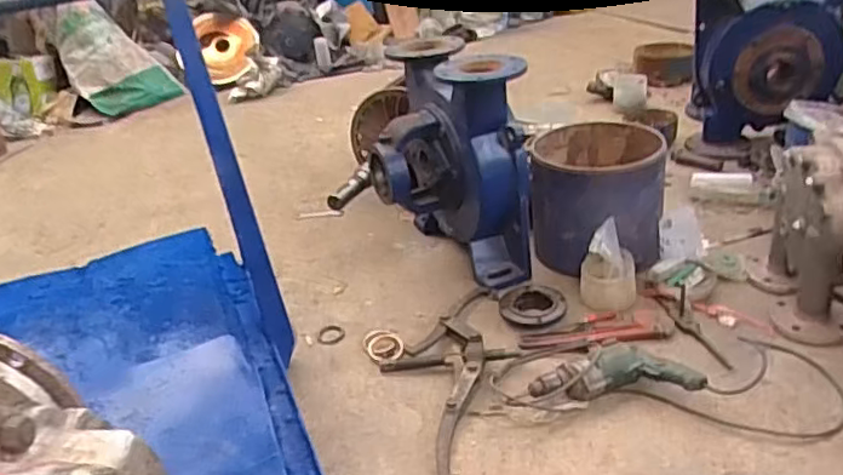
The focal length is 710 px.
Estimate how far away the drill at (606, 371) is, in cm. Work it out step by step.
Opposite edges: (527, 392), (706, 375)
Physical span: about 33.0 cm
Apparent span = sqrt((706 - 527)^2 + (392 - 375)^2) = 180 px
Depth = focal length * physical span / apparent span = 710 * 33.0 / 180 = 130.2 cm
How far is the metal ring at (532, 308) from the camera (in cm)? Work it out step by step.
Opposite edges: (498, 309), (567, 303)
Physical span: about 15.0 cm
Apparent span = sqrt((567 - 498)^2 + (309 - 303)^2) = 69 px
Depth = focal length * physical span / apparent span = 710 * 15.0 / 69 = 154.3 cm
